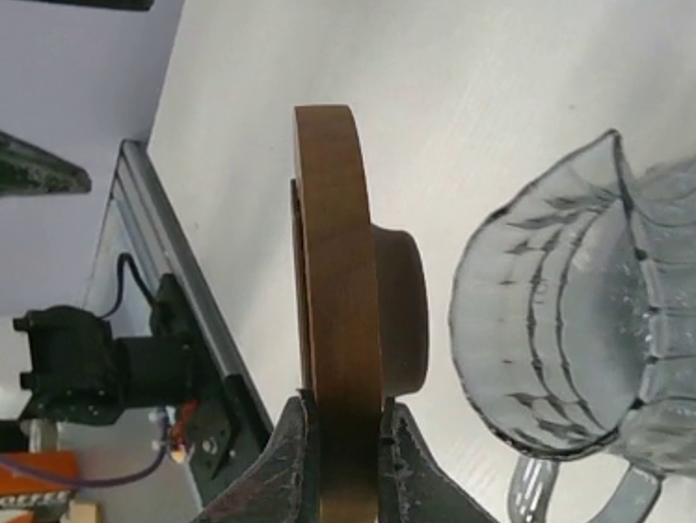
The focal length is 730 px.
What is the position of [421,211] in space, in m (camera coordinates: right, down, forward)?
(0.040, -0.027, 0.396)

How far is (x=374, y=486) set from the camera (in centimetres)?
9.5

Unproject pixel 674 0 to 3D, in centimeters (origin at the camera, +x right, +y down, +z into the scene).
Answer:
(12.2, -9.7, 27.3)

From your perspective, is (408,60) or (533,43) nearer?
(533,43)

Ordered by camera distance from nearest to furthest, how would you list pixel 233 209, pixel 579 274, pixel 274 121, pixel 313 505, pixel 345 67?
pixel 313 505 → pixel 579 274 → pixel 345 67 → pixel 274 121 → pixel 233 209

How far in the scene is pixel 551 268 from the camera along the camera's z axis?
0.200 meters

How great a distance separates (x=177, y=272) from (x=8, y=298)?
354 millimetres

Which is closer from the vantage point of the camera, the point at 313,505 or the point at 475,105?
the point at 313,505

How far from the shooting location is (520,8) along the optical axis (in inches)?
13.38

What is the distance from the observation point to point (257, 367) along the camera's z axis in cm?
55.6

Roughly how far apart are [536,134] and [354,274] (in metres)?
0.224

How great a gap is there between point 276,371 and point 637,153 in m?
0.320

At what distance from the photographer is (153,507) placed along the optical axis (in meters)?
0.746

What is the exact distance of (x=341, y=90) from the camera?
18.32 inches

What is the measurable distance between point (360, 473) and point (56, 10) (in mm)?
731

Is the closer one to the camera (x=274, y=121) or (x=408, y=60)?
(x=408, y=60)

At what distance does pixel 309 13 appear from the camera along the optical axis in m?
0.501

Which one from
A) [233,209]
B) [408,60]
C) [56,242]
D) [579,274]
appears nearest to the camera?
[579,274]

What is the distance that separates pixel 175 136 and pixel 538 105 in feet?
1.512

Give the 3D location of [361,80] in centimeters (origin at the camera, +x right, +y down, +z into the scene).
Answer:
(0.9, -10.8, 44.8)

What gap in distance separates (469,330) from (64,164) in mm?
127

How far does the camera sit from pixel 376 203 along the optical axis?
0.431 metres

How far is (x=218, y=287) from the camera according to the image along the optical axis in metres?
0.617
